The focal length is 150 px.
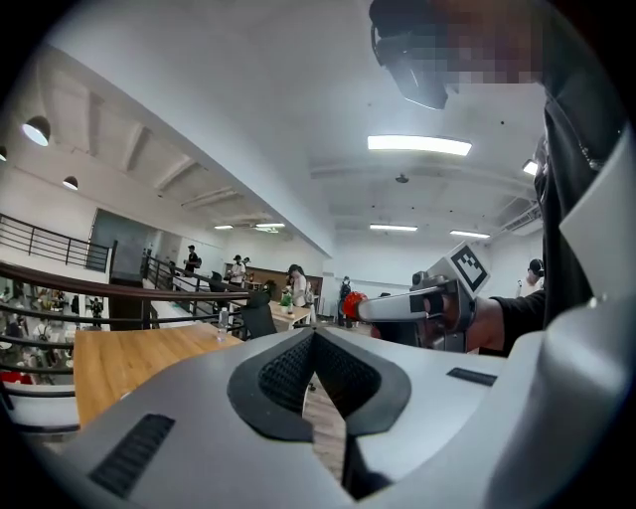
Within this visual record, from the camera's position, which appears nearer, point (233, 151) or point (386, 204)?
point (233, 151)

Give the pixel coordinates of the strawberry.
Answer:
(354, 306)

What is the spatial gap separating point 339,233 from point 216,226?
4.937 m

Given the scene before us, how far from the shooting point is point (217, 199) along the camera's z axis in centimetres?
395.8

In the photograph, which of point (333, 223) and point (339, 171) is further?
point (333, 223)

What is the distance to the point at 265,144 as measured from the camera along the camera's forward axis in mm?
1518

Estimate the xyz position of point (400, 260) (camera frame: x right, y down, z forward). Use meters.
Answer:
(2.518, 0.172, 4.110)

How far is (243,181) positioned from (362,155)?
196.7cm

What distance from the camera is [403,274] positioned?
4014 millimetres

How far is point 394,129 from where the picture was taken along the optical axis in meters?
1.614

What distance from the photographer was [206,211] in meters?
4.882

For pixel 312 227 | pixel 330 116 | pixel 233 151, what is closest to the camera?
pixel 233 151

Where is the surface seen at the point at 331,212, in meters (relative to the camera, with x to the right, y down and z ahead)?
(0.420, -1.175, 4.002)

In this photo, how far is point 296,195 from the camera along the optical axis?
7.627 feet

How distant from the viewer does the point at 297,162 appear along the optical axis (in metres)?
2.245

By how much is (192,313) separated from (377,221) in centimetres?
487.9

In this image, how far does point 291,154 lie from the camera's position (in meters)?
2.061

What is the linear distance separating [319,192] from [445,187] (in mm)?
2648
